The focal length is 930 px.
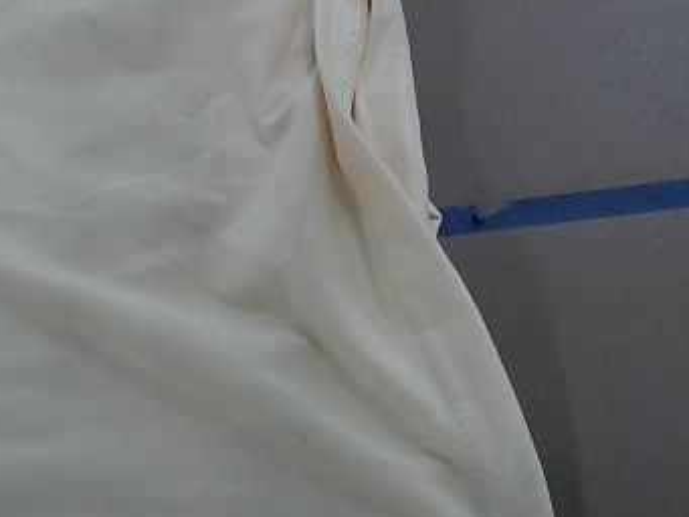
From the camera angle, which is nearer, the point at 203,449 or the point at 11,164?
the point at 203,449

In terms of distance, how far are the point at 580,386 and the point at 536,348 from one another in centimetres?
1.8

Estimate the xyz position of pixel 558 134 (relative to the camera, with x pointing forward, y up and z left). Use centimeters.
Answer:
(31.1, 4.2, -7.3)

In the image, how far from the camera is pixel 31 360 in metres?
0.306

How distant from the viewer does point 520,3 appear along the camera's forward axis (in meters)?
0.332

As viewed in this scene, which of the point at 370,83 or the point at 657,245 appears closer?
the point at 657,245

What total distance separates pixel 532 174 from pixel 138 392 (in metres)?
0.145

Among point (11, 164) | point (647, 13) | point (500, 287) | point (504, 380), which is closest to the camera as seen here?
point (504, 380)

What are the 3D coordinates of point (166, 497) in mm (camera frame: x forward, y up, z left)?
(286, -71, 52)

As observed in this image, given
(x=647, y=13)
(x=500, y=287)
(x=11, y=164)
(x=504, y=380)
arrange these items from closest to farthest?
1. (x=504, y=380)
2. (x=500, y=287)
3. (x=647, y=13)
4. (x=11, y=164)

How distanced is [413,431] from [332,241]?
0.218 ft

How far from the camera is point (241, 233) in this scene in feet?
1.038

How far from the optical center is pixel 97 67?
0.356 metres

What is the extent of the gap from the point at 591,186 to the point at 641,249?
0.027 metres

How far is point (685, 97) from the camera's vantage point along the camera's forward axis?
305 millimetres

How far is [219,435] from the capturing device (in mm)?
289

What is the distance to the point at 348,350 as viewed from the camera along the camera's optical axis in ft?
0.949

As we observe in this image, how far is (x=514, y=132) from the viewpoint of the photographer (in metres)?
0.315

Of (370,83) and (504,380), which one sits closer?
(504,380)

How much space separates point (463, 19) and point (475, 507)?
0.561 ft

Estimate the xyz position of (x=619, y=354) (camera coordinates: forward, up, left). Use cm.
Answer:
(28.2, -2.9, -8.4)

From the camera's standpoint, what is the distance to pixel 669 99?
1.005 ft

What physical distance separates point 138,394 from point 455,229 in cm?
11.3
